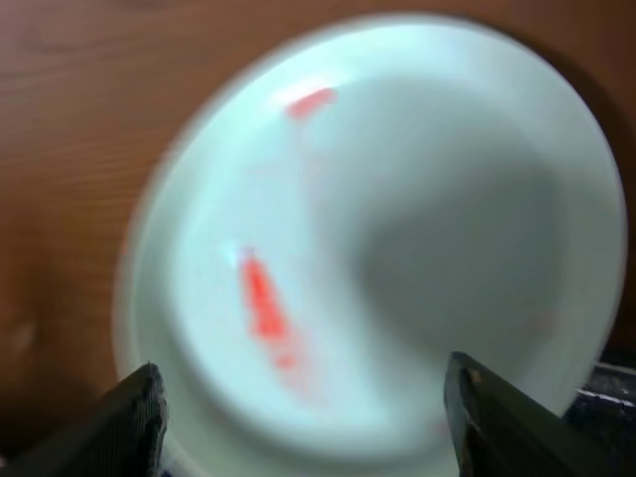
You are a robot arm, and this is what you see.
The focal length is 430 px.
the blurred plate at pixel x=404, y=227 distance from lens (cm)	16.4
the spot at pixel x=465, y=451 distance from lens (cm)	8.7
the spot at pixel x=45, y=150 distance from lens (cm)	28.9
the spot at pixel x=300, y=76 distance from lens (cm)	19.0
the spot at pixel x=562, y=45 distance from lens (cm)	16.0
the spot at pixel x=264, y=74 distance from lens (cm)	19.2
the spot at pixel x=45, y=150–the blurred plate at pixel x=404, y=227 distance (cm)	26.3
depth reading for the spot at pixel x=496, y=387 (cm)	7.8
